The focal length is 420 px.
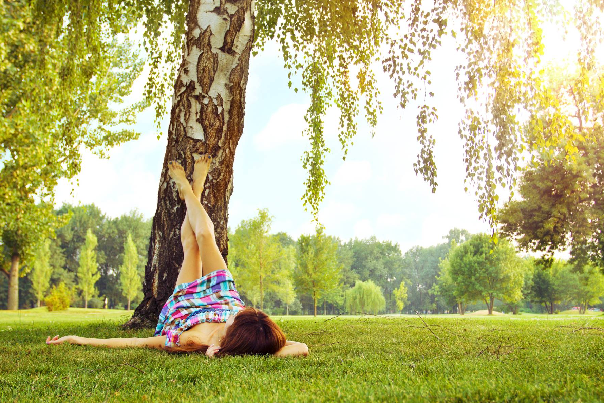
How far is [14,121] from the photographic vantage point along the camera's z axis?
1354 cm

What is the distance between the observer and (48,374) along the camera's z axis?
8.61 ft

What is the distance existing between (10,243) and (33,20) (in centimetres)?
2738

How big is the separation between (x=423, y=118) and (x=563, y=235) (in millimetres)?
21977

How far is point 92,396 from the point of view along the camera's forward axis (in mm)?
2035

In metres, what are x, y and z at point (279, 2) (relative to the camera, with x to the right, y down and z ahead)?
(-0.46, -3.95, 8.30)

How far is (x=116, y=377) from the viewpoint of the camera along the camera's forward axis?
8.02 feet

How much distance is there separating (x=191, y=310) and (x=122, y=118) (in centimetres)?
1890

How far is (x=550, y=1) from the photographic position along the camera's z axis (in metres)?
5.67

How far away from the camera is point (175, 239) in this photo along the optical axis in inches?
203

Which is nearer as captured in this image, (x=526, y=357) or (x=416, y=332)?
(x=526, y=357)

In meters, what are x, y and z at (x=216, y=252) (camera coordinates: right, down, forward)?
(-0.89, 0.54, 4.34)

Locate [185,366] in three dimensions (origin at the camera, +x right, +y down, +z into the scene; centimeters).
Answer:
(-79, 112, 279)

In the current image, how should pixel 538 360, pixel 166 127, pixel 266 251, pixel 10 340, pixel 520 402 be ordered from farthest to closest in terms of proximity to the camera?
pixel 266 251, pixel 166 127, pixel 10 340, pixel 538 360, pixel 520 402

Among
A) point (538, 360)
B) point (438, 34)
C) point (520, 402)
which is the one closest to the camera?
point (520, 402)

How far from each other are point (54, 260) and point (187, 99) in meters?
50.3

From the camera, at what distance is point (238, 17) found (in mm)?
5327

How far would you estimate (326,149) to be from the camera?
945 cm

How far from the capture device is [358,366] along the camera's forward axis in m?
2.67

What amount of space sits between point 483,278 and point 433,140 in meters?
36.4

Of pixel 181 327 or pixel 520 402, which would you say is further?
pixel 181 327

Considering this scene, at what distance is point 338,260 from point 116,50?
54886 millimetres

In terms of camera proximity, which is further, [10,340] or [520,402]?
[10,340]
